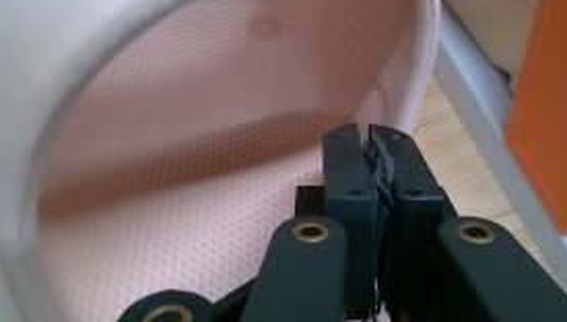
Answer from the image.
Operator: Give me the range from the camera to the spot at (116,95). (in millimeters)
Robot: 124
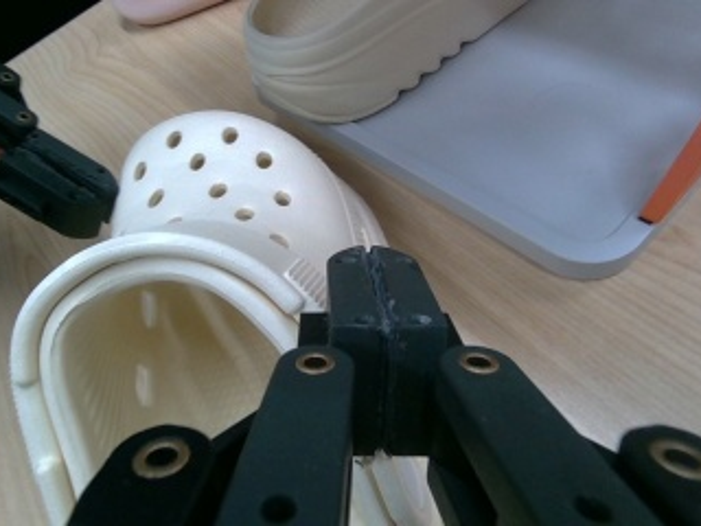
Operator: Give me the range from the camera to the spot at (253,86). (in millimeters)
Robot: 310
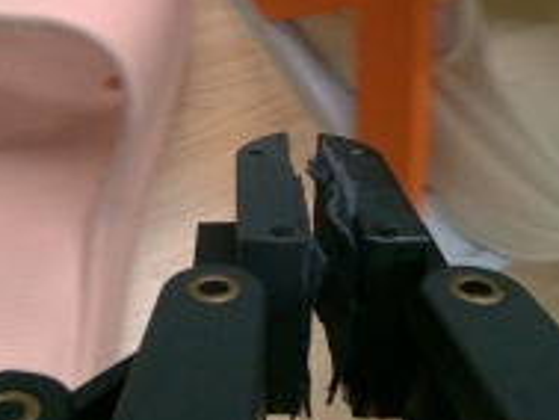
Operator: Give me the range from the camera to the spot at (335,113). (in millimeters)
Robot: 266
